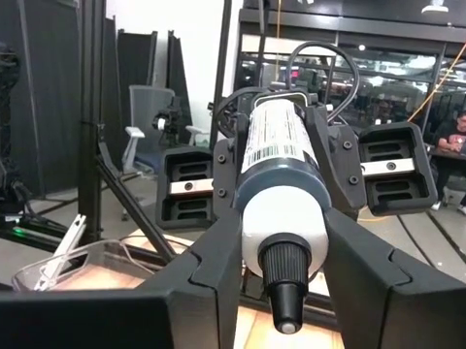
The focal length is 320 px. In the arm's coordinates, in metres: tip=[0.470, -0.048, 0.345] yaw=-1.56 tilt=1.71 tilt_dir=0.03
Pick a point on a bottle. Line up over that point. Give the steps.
Bottle: pixel (279, 165)
Going straight down, the gripper lands at: (288, 225)
Gap right in the picture: about -0.006 m
Gap up in the picture: about -0.002 m
Picture right, in the arm's axes = (cos(yaw), sin(yaw)) = (cos(-1.56), sin(-1.56)) = (0.011, -1.000)
Picture up, in the arm's axes = (-sin(yaw), cos(yaw)) = (1.000, 0.011)
Move = gap right * picture right + gap up * picture up = -0.006 * (0.011, -1.000) + (-0.002) * (1.000, 0.011) = (-0.002, 0.006) m
Target = tip + move = (0.470, -0.048) + (-0.002, 0.006) = (0.468, -0.042) m
Distance to move = sqrt((-0.002)^2 + 0.006^2) = 0.006 m
Lined up before moving (within 0.02 m)? 0.006 < 0.02, so yes
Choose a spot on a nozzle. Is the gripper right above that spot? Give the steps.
Nozzle: pixel (286, 274)
Going straight down, the gripper lands at: (288, 225)
Gap right in the picture: about -0.002 m
Gap up in the picture: about -0.028 m
Picture right, in the arm's axes = (cos(yaw), sin(yaw)) = (cos(-1.56), sin(-1.56)) = (0.011, -1.000)
Picture up, in the arm's axes = (-sin(yaw), cos(yaw)) = (1.000, 0.011)
Move = gap right * picture right + gap up * picture up = -0.002 * (0.011, -1.000) + (-0.028) * (1.000, 0.011) = (-0.028, 0.002) m
Target = tip + move = (0.470, -0.048) + (-0.028, 0.002) = (0.442, -0.046) m
Distance to move = sqrt((-0.028)^2 + 0.002^2) = 0.028 m
Lined up (within 0.02 m)? 0.028 >= 0.02, so no
